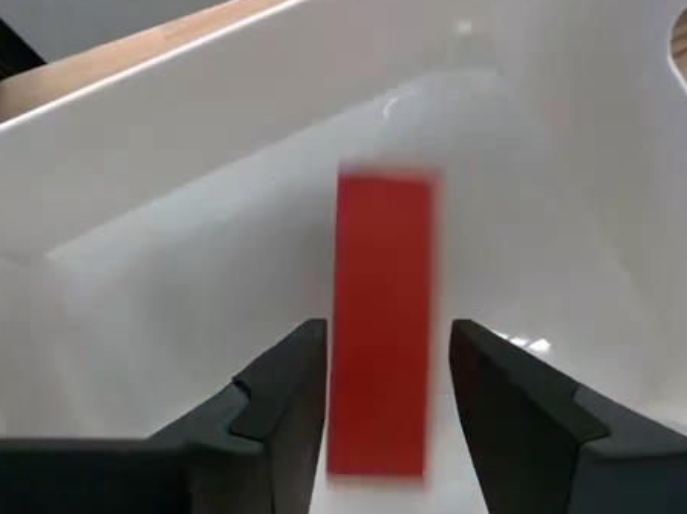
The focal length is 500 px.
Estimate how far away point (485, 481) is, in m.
0.09
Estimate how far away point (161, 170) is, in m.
0.13
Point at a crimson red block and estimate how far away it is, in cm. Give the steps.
Pixel: (384, 323)
Edges: (332, 322), (431, 326)
Size in the image = sqrt((431 - 332)**2 + (326 - 322)**2) = 99 px
Real size ~ 2.1 cm
Distance = focal length * real size / size in the image = 500 * 2.1 / 99 = 10.6 cm
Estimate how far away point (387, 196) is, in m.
0.11
